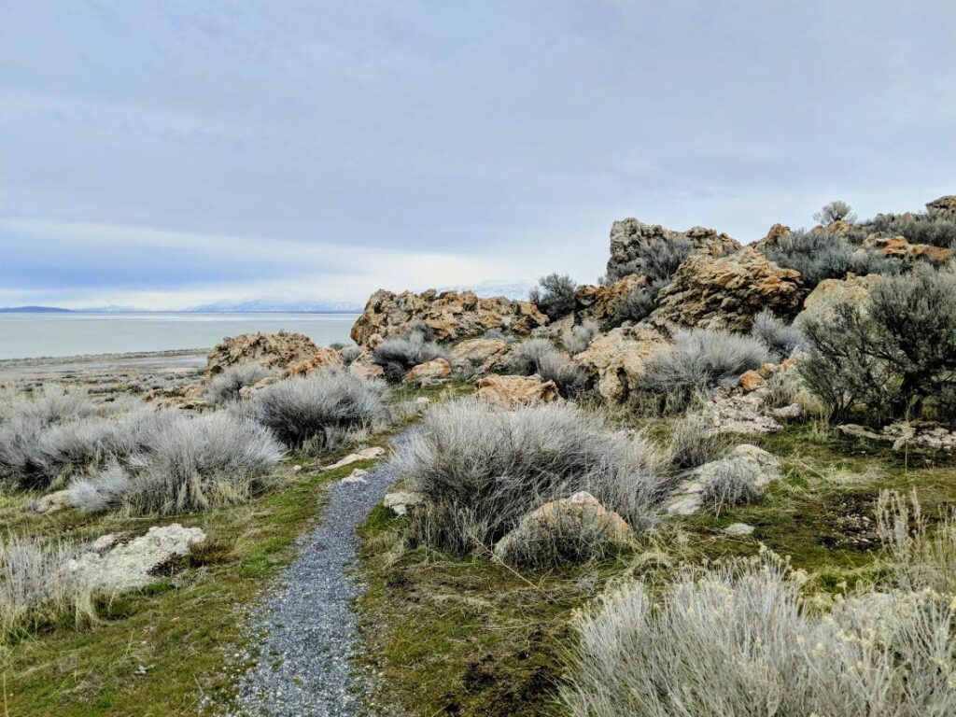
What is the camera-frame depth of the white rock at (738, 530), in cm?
379.5
